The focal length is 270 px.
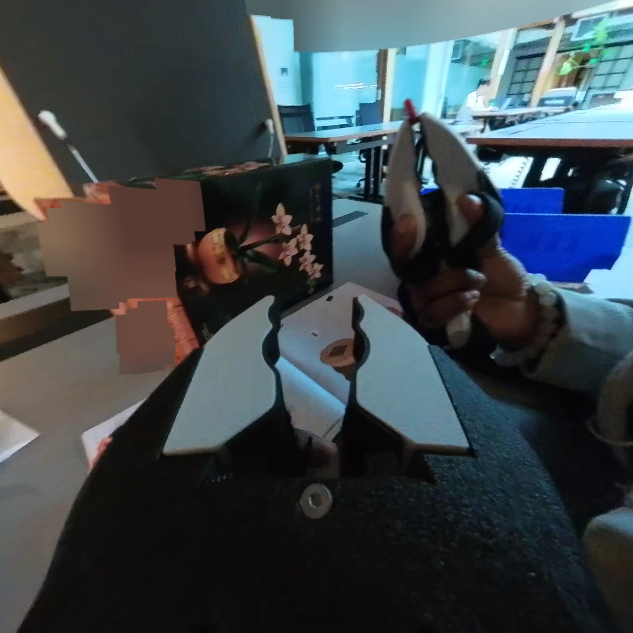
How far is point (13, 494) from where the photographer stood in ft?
0.690

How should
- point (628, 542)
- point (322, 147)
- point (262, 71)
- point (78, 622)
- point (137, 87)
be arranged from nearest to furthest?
point (78, 622)
point (628, 542)
point (137, 87)
point (262, 71)
point (322, 147)

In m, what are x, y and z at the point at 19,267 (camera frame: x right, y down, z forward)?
(-2.213, -0.367, 1.977)

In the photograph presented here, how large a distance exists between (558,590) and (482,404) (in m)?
0.036

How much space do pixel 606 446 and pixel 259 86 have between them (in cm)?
57.0

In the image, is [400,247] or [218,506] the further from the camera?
[400,247]

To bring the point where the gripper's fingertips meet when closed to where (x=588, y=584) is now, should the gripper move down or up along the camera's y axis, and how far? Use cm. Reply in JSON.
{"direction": "down", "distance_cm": 5.2}

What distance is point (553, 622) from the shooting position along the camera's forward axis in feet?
0.121

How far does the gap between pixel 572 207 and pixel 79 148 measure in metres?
2.268

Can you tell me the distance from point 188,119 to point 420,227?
0.334 m

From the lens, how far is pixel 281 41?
4301 millimetres

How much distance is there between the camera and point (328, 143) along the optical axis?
7.644 feet

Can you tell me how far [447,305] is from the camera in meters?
0.185

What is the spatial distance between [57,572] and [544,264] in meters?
0.537

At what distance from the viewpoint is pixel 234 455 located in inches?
2.52

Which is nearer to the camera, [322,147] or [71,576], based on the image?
[71,576]

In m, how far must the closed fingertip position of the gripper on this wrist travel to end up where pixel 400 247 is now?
0.076

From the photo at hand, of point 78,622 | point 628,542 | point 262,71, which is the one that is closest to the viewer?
point 78,622

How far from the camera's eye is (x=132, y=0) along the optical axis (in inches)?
10.91

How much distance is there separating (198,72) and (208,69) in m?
0.015

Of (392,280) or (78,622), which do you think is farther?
(392,280)

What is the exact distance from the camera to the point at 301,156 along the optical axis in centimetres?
35.4

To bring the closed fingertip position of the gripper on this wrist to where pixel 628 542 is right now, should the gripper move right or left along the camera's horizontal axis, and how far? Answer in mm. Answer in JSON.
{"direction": "right", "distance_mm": 162}

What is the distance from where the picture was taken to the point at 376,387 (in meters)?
0.078

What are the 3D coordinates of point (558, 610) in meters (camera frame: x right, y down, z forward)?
(0.035, 0.042, 0.038)

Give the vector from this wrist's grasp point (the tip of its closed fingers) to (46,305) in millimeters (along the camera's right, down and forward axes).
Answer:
(-447, -10, 296)

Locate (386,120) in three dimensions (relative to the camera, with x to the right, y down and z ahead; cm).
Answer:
(109.1, -303.7, 411.6)
